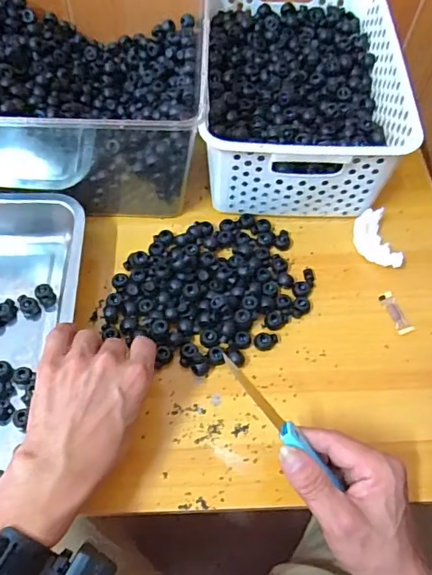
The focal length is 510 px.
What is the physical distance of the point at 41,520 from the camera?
30.8 cm

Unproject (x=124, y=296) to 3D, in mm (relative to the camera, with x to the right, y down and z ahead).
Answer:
(-90, 10, 493)

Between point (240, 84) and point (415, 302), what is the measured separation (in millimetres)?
302

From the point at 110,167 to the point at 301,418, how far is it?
299 mm

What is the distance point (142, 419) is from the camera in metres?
0.444

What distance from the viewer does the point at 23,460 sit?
332 mm

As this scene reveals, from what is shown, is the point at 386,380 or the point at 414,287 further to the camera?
the point at 414,287

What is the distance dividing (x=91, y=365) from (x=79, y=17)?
516mm

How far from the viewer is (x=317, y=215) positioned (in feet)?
1.848

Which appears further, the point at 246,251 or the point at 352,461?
the point at 246,251

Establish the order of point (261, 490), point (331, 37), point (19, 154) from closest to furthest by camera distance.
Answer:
point (261, 490) → point (19, 154) → point (331, 37)

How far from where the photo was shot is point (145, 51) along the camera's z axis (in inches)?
25.50

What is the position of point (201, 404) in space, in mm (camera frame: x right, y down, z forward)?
(-13, 106, 452)

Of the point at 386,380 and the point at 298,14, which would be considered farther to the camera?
the point at 298,14

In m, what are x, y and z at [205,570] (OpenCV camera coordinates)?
(-0.019, 0.505, 0.869)

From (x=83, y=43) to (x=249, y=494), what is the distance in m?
0.577

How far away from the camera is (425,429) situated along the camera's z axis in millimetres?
449

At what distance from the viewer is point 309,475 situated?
0.349 meters

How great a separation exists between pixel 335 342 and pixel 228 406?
126 mm

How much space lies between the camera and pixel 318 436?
375mm

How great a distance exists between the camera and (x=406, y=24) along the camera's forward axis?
0.702m

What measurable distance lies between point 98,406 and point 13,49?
1.509 ft

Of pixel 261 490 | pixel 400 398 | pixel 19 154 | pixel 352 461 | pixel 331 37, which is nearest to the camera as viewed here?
pixel 352 461
